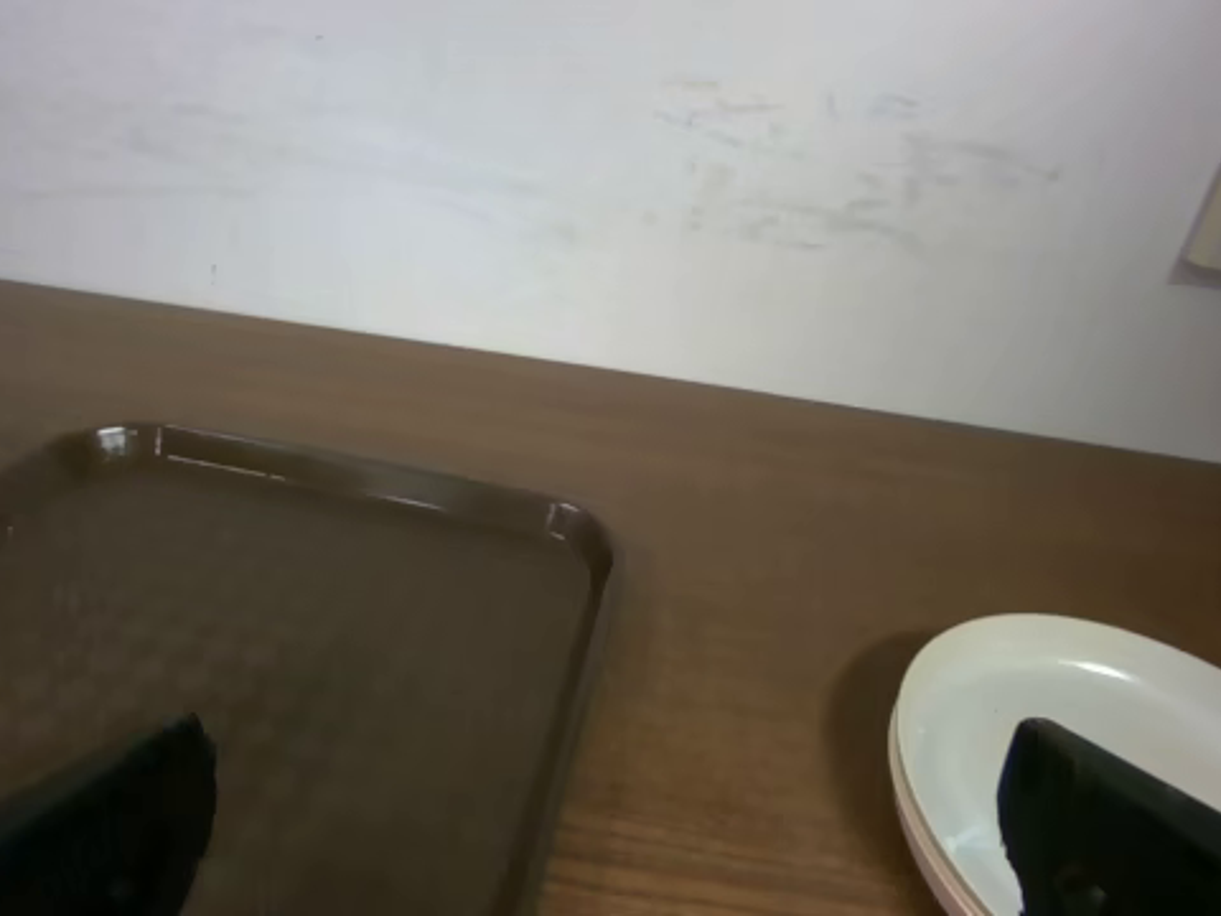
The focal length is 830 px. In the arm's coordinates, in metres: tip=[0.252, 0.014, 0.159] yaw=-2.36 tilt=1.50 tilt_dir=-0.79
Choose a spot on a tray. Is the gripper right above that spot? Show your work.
Tray: pixel (255, 611)
Spot straight below the gripper: below the image
Gap right in the image ≈ -0.133 m
Gap up in the image ≈ 0.210 m
Image right, in the arm's axes = (cos(yaw), sin(yaw)) = (cos(-2.36), sin(-2.36)) = (-0.710, -0.704)
Image up, in the arm's axes = (-sin(yaw), cos(yaw)) = (0.704, -0.710)
Move = gap right * image right + gap up * image up = -0.133 * (-0.710, -0.704) + 0.210 * (0.704, -0.710) = (0.242, -0.055) m
Goal = tip + move = (0.252, 0.014) + (0.242, -0.055) = (0.494, -0.041) m
Length of the move = sqrt(0.242^2 + (-0.055)^2) = 0.248 m
Lined up (within 0.02 m)? 0.248 >= 0.02, so no
